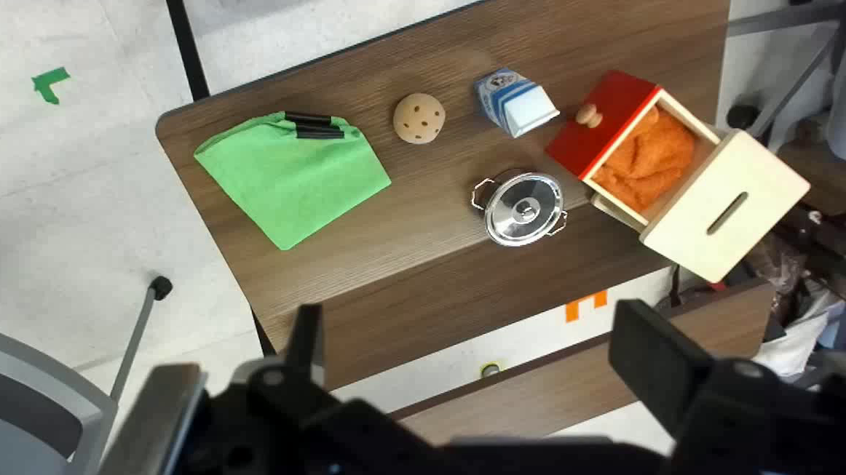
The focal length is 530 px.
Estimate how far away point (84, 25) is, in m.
1.059
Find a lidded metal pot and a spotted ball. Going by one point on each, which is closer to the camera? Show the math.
Lidded metal pot: pixel (525, 212), depth ~ 62.6 cm
Spotted ball: pixel (420, 118), depth ~ 50.8 cm
Depths: 50.8 < 62.6
Closer: spotted ball
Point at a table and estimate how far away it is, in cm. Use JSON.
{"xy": [409, 284], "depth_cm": 69.1}
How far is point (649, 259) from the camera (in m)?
0.750
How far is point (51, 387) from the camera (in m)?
0.909
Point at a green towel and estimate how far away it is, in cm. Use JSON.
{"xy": [293, 182], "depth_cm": 57.8}
